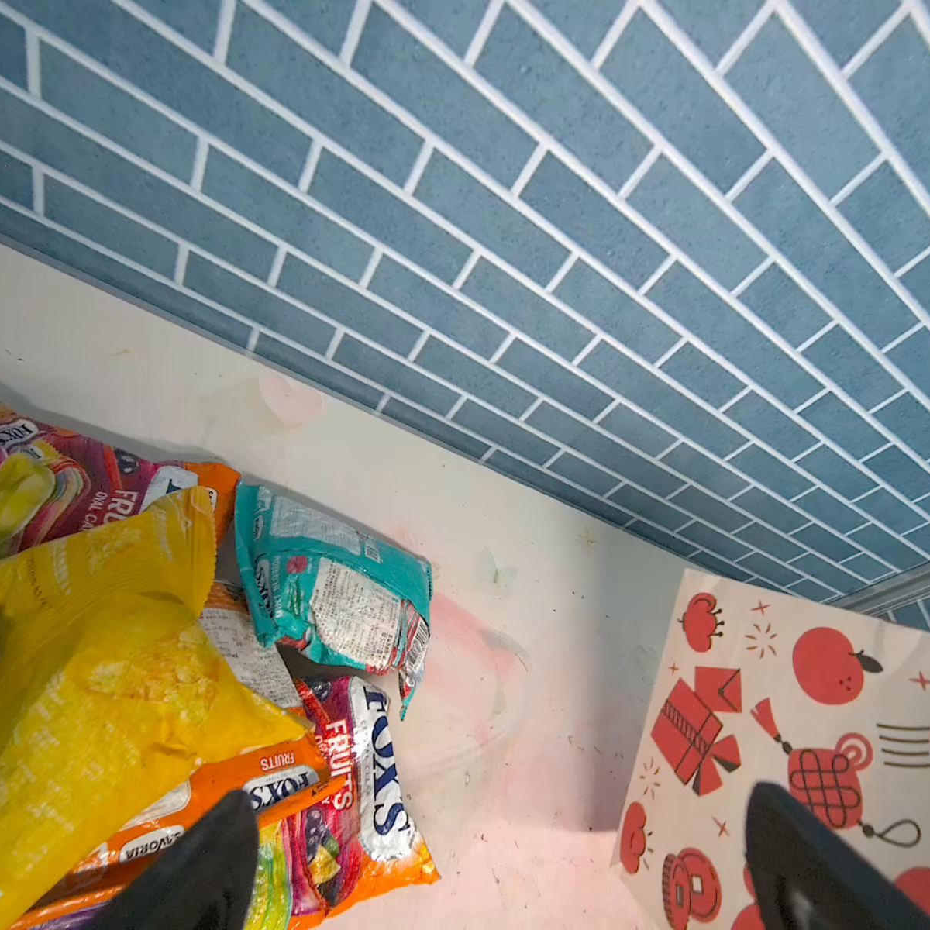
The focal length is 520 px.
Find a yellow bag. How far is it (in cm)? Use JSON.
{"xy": [103, 699], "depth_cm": 17.2}
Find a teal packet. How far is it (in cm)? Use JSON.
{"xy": [341, 602], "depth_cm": 31.2}
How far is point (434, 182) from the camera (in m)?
0.356
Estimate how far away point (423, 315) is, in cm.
43.5
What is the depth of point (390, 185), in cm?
35.8
